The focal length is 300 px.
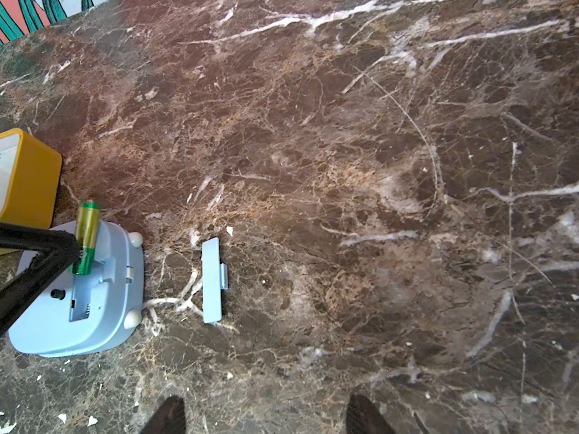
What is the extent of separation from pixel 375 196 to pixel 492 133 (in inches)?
3.27

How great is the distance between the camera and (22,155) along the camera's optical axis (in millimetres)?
261

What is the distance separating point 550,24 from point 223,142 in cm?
24.8

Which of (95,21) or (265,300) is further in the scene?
(95,21)

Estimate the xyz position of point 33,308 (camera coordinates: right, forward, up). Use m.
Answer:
(-0.186, 0.198, -0.061)

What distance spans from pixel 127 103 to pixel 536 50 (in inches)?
13.71

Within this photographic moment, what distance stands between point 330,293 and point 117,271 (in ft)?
0.49

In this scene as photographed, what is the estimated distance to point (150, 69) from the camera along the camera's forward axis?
1.055 feet

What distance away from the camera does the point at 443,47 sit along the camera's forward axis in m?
0.25

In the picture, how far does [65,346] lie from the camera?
0.18m

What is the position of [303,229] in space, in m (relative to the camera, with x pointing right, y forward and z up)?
(0.009, 0.220, -0.009)

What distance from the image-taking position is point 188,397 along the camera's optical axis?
0.634 ft

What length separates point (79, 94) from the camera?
0.34 m

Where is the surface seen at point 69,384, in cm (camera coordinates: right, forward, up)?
(-17.3, 21.4, -12.3)

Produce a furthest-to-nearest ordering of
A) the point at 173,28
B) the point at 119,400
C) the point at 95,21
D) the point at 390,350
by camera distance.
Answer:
1. the point at 95,21
2. the point at 173,28
3. the point at 119,400
4. the point at 390,350

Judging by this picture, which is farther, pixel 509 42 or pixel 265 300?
pixel 509 42

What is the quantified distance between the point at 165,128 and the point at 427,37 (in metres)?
0.23

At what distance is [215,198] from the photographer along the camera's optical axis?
0.806ft

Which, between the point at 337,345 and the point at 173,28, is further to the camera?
the point at 173,28

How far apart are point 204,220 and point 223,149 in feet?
0.20

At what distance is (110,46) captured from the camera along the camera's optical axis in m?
0.35

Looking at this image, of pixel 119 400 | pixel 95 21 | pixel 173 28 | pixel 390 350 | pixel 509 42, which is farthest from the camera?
pixel 95 21

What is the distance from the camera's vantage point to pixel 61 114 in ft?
1.09
